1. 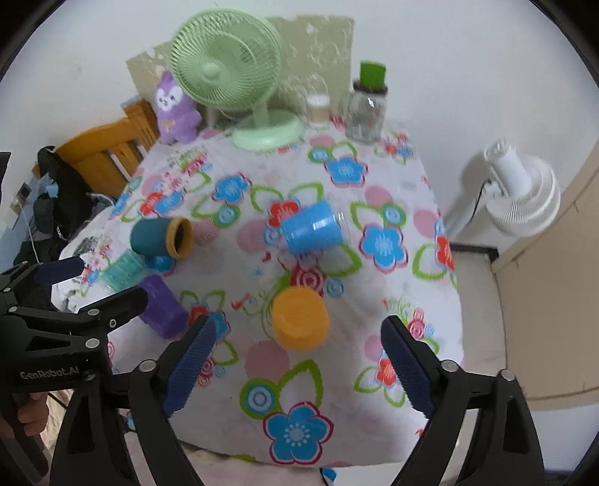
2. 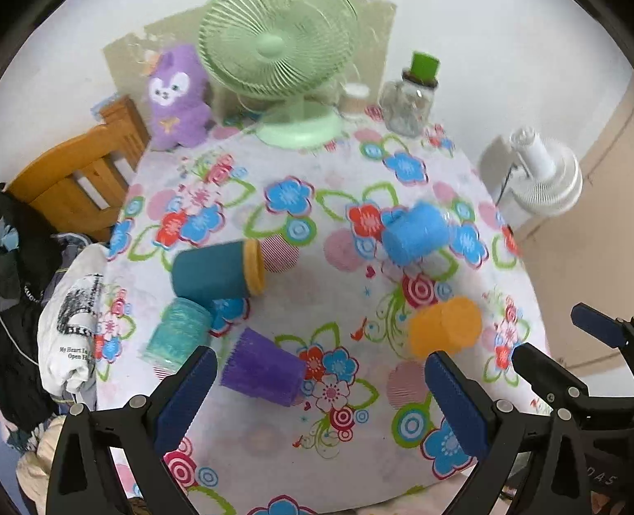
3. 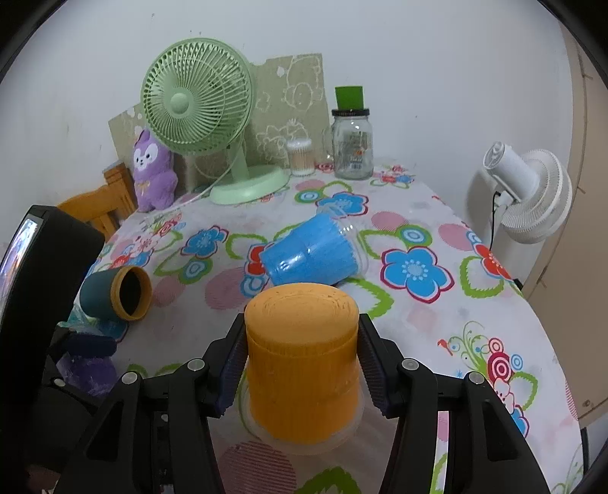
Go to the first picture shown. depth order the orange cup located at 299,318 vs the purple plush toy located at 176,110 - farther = The purple plush toy.
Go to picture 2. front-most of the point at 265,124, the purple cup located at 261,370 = The purple cup located at 261,370.
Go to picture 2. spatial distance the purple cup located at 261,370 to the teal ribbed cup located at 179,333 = 94 mm.
